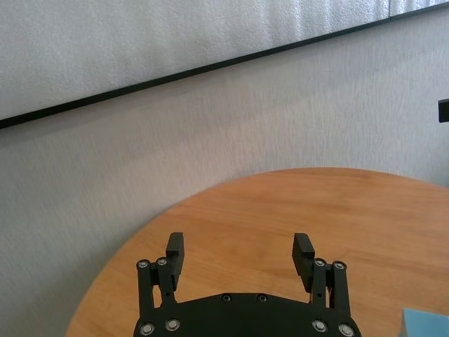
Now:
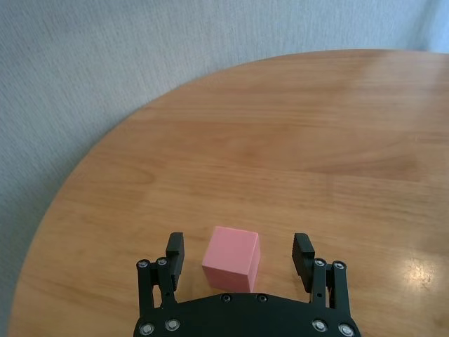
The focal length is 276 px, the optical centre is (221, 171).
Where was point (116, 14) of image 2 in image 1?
[166, 146]
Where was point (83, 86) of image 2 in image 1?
[139, 189]
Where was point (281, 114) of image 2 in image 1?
[267, 222]
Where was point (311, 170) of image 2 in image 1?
[268, 271]
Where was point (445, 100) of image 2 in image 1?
[395, 225]
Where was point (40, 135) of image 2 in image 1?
[107, 220]
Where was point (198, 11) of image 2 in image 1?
[225, 139]
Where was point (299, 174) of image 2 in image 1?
[259, 273]
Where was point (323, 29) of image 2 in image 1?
[343, 139]
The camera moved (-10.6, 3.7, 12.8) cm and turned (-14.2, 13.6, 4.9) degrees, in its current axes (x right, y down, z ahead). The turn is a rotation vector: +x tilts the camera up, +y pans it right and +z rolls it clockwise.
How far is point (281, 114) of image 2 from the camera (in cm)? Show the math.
Same point in image 1: (267, 222)
Lens distortion: small
Without the rotation = (267, 222) rotated by (14.2, -13.6, -4.9) degrees = (202, 151)
Shift in x = 202 - 281 = -79 px
Pixels from centre = 202 - 221 = -19 px
Depth = (focal length * move right - pixels from centre * move ahead) / shift = (276 * (-10.6) - (-19) * 12.8) / (-79) = (-2925.6 - (-243.2)) / (-79) = -2682.4 / (-79) = 34.0 cm
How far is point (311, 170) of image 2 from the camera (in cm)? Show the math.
Same point in image 1: (268, 271)
Lens distortion: small
Without the rotation = (268, 271) rotated by (14.2, -13.6, -4.9) degrees = (206, 196)
Shift in x = 206 - 311 = -105 px
Pixels from centre = 206 - 221 = -15 px
Depth = (focal length * move right - pixels from centre * move ahead) / shift = (276 * (-10.6) - (-15) * 12.8) / (-105) = (-2925.6 - (-192)) / (-105) = -2733.6 / (-105) = 26.0 cm
